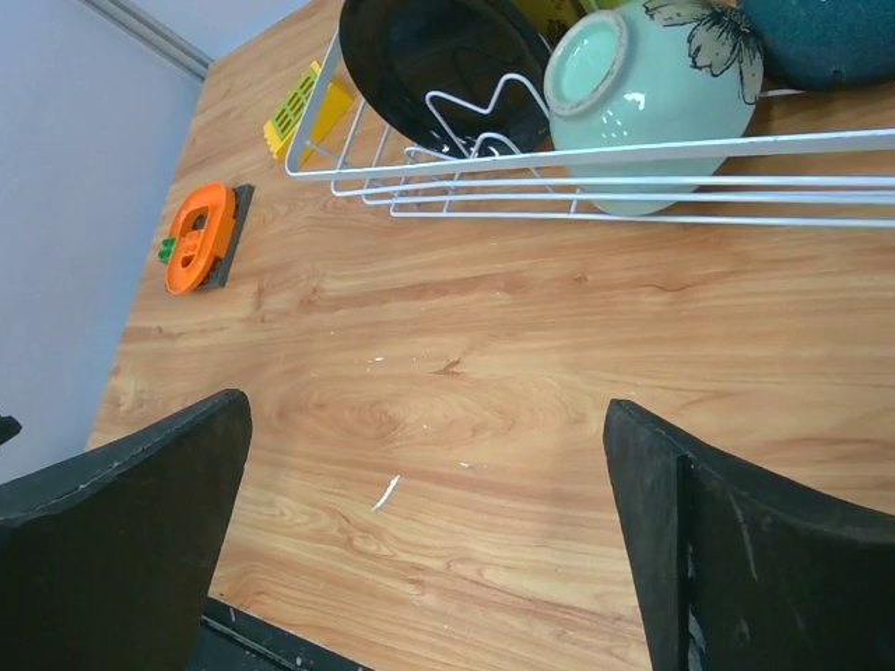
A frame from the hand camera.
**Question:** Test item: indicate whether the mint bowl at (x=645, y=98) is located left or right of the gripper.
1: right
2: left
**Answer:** 1

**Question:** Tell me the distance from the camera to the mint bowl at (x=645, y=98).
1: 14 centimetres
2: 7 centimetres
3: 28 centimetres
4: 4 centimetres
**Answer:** 3

